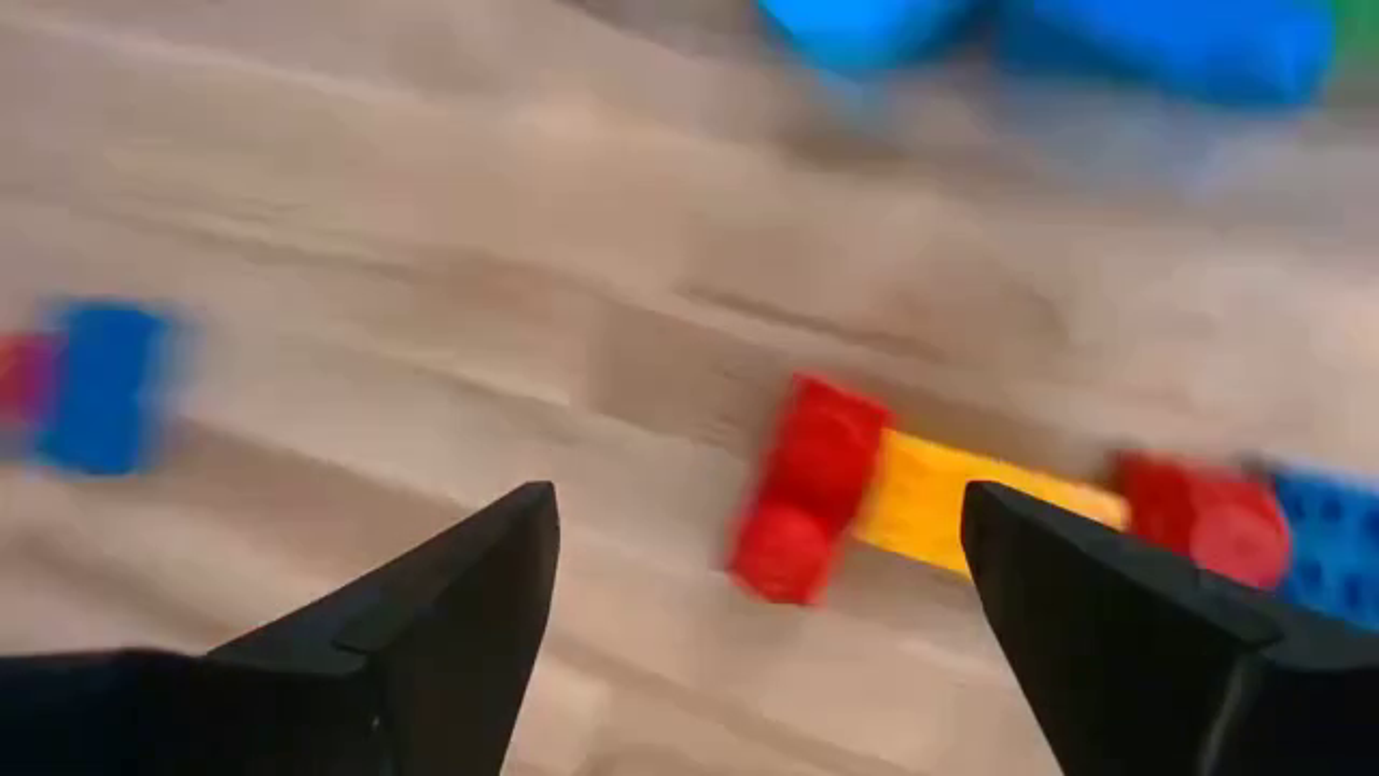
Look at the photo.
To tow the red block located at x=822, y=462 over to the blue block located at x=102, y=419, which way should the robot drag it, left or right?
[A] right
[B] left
[B]
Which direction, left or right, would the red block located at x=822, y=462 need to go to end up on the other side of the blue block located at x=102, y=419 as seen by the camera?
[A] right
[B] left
[B]
